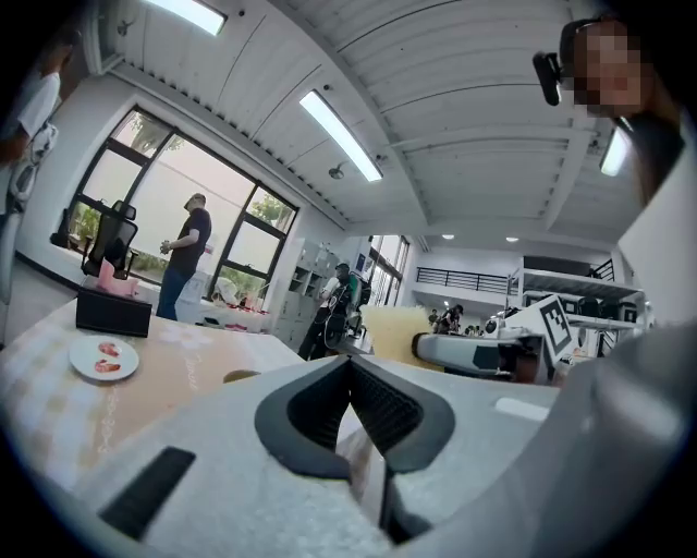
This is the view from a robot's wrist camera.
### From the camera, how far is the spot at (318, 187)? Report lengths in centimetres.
295.5 centimetres.

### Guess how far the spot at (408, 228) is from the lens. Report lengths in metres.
3.004 metres.

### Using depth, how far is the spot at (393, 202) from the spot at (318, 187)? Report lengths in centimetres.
145.5 centimetres.

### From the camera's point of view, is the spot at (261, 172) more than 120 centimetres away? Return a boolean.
True

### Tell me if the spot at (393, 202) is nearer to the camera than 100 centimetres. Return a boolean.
False

